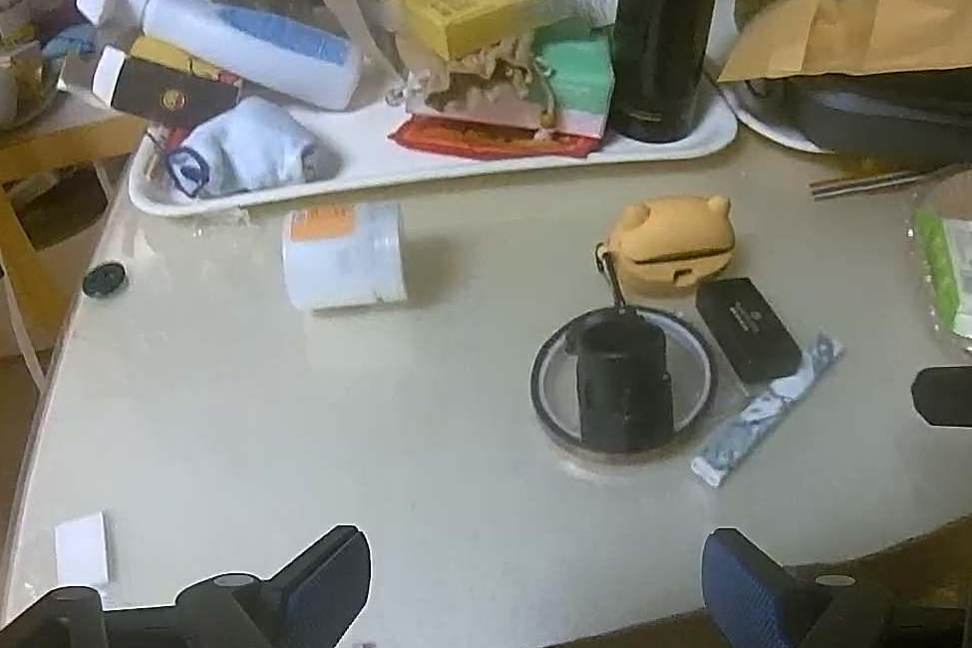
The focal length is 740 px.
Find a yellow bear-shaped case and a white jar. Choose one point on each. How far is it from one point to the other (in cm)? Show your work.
Yellow bear-shaped case: pixel (674, 233), depth ≈ 37.1 cm
White jar: pixel (343, 258), depth ≈ 35.7 cm
Difference across the image ≈ 16.7 cm
Depth difference = 37.1 - 35.7 = 1.4 cm
Total distance = sqrt(difference across the image^2 + depth difference^2) = sqrt(16.7^2 + 1.4^2) = 16.8 cm
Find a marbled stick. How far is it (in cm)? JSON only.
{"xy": [769, 413], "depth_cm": 34.5}
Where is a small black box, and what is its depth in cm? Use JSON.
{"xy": [747, 328], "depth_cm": 36.5}
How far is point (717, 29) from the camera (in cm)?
59.7
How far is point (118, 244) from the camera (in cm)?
43.0
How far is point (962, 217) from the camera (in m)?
0.448
